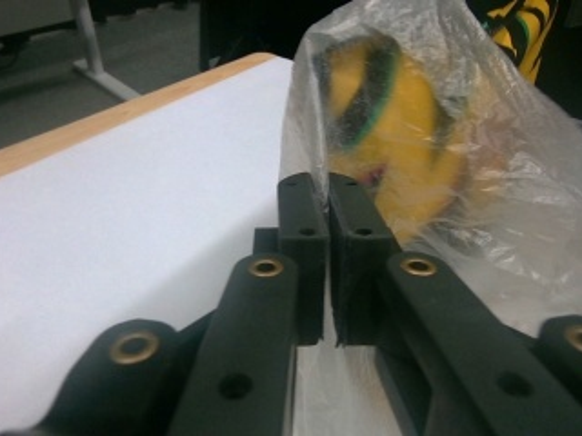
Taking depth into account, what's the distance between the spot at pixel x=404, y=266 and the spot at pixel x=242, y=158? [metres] That's roughly 0.321 metres.
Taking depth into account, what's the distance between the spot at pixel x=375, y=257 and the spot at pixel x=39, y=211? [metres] That's roughly 0.306 metres.
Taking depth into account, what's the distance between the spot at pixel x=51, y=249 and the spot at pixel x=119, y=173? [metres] That's roughly 0.092 metres.
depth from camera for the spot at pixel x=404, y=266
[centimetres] Roughly 7.6 centimetres.
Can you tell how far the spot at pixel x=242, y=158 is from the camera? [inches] That's 15.1 inches.
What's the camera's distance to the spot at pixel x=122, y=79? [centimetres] It's 171.0 centimetres away.
